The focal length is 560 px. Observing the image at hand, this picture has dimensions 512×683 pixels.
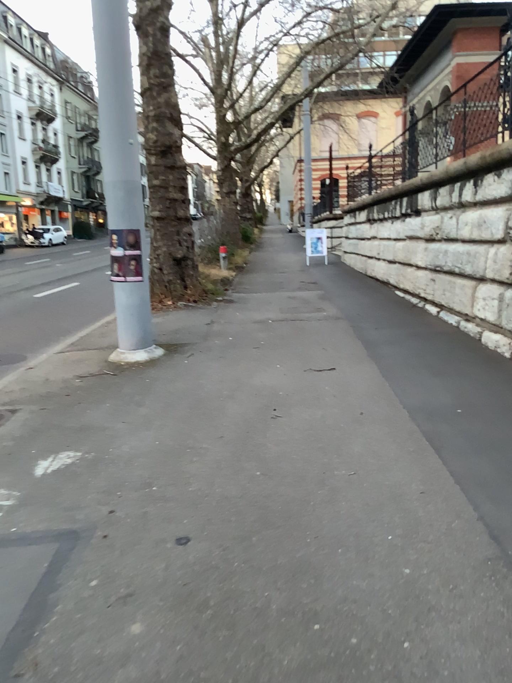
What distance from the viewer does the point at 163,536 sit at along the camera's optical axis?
2.84 metres

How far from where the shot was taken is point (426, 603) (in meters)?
2.24

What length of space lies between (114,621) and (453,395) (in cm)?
323

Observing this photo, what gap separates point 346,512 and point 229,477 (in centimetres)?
79

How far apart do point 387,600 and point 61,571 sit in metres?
1.47

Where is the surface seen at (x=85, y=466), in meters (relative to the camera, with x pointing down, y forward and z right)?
(0.87, 3.69, -1.11)

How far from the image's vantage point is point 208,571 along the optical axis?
99.7 inches

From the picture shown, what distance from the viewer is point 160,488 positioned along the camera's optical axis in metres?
3.34

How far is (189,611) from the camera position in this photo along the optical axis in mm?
2283

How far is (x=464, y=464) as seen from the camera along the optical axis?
3381 millimetres

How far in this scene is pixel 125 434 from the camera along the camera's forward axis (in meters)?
4.18

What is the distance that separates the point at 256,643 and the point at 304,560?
53 cm

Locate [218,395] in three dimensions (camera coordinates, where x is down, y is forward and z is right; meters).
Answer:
(0.53, 4.90, -0.32)

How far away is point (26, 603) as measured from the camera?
2398mm

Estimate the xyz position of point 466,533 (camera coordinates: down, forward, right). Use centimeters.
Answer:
(95, 269, 101)

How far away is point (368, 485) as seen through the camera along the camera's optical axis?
3.22 metres

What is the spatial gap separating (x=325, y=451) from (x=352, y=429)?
396mm
